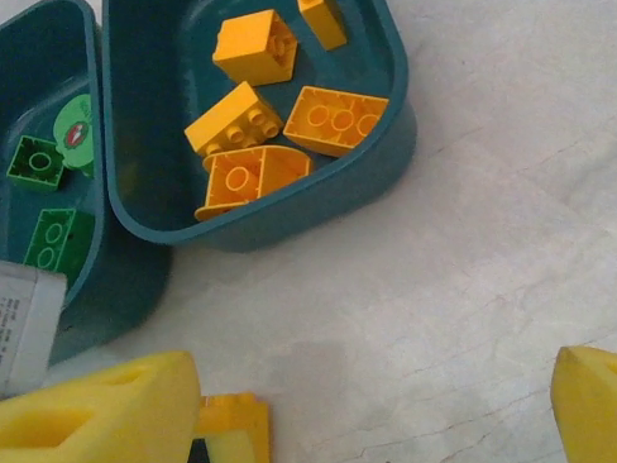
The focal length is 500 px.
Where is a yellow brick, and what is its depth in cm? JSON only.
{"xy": [319, 9], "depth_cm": 28.9}
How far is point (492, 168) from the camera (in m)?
0.255
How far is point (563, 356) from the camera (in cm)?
8.9
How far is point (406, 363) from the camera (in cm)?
23.3
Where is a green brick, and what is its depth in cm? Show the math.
Position in the image: (36, 167)
Edge pixels: (29, 189), (45, 141)
Size in pixels = √((45 - 29)² + (189 - 141)²) = 51 px
Real size ≈ 3.6 cm
Distance = focal length × real size / size in pixels = 500 × 3.6 / 51 = 35.3 cm
